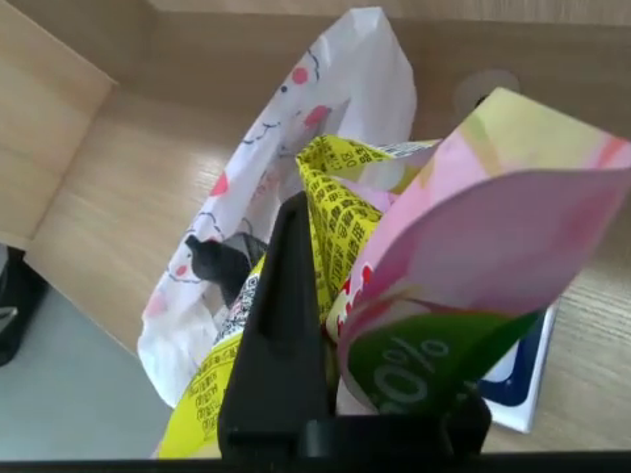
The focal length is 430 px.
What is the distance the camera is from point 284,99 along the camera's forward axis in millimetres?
385

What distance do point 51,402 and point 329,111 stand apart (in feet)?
5.447

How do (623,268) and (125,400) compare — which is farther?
(125,400)

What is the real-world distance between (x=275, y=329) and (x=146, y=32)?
0.738 meters

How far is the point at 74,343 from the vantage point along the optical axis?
5.159 feet

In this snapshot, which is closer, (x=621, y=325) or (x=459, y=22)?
(x=621, y=325)

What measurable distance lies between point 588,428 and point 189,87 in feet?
1.947

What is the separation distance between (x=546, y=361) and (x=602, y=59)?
0.260 meters

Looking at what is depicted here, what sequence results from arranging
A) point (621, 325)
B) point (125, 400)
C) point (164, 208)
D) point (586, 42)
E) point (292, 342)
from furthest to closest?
point (125, 400) → point (164, 208) → point (586, 42) → point (621, 325) → point (292, 342)

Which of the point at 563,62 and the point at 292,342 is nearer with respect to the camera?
the point at 292,342

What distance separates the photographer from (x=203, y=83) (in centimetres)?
60.1

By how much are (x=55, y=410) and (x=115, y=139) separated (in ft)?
4.311

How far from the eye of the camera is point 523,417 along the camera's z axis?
311 millimetres

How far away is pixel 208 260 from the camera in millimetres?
326

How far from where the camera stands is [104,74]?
2.129 feet

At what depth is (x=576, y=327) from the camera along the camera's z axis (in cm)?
32.6

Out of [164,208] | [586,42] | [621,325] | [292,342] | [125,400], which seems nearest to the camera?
[292,342]

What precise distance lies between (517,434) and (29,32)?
73.0 centimetres

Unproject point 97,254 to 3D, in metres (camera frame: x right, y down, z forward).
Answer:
(-0.302, 0.025, 0.570)

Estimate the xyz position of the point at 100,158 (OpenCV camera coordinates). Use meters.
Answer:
(-0.337, -0.123, 0.646)

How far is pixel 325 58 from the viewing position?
14.68 inches

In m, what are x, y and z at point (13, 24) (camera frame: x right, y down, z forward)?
(-0.407, -0.287, 0.543)

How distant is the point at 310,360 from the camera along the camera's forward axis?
0.264 ft
